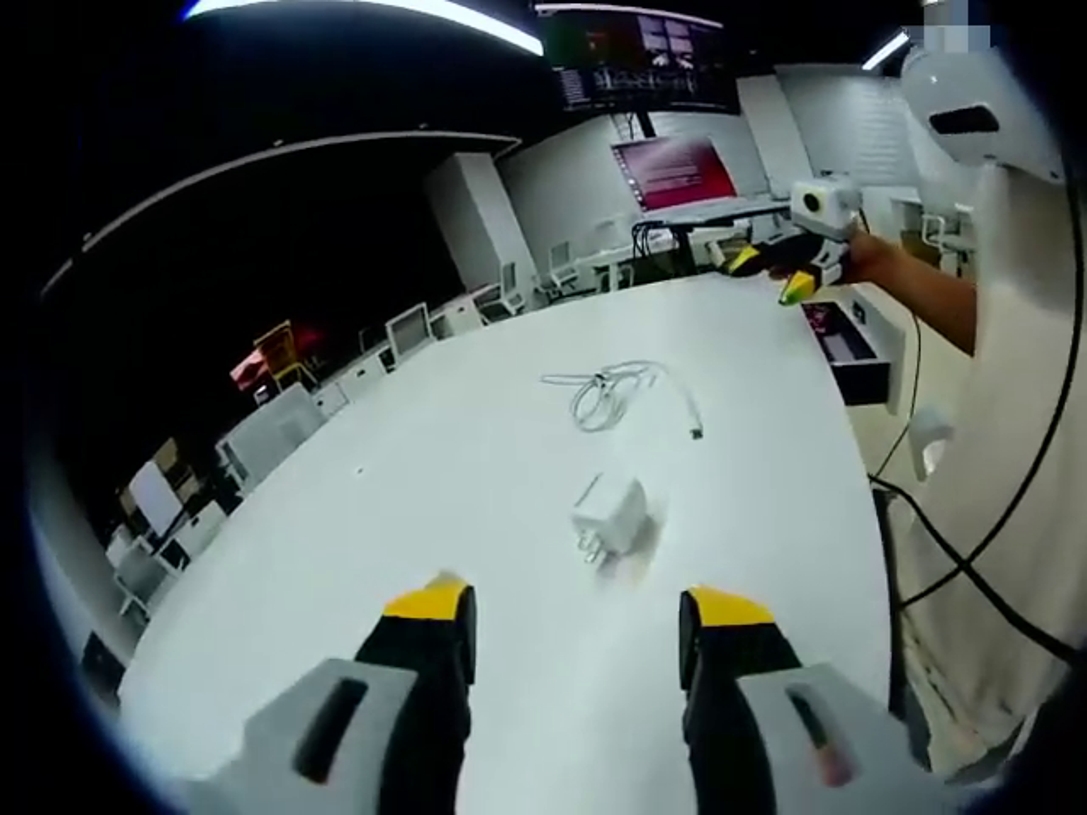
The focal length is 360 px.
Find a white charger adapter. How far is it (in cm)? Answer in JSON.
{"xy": [608, 510], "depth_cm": 20.4}
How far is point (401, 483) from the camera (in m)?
0.410
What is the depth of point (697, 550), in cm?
19.4
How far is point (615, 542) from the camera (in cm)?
20.9
